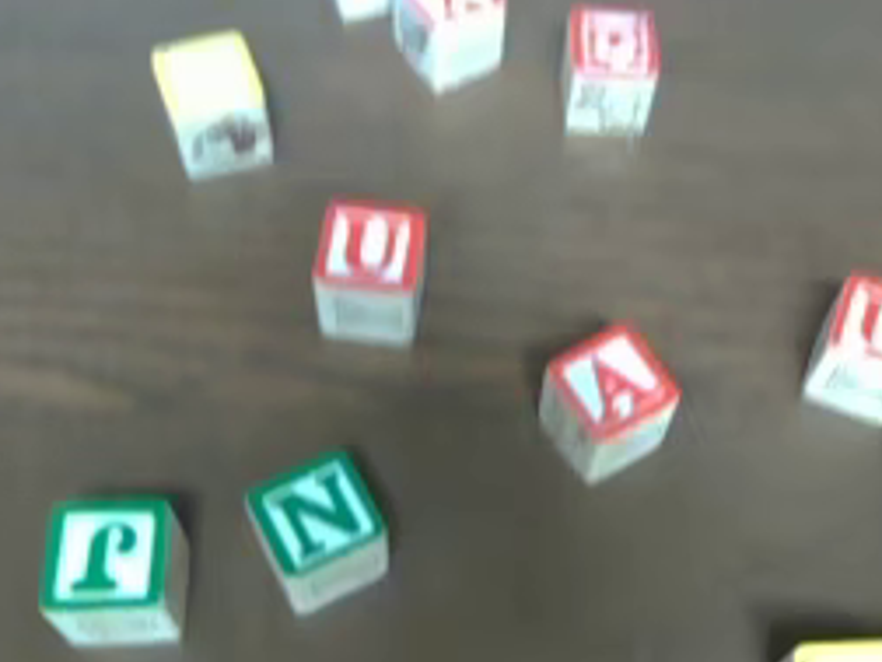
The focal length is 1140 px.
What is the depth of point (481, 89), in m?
0.416
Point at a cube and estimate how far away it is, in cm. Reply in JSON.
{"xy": [117, 562], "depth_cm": 28.9}
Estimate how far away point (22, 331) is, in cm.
34.9
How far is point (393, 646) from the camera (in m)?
0.317
